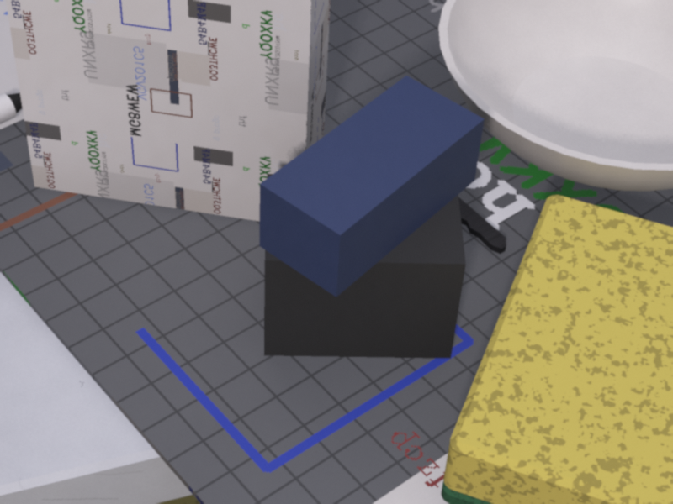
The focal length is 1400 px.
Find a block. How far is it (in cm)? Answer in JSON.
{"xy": [368, 184], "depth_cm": 39.0}
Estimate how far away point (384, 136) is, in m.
0.40
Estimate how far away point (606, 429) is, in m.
0.38
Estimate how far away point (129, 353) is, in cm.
43.1
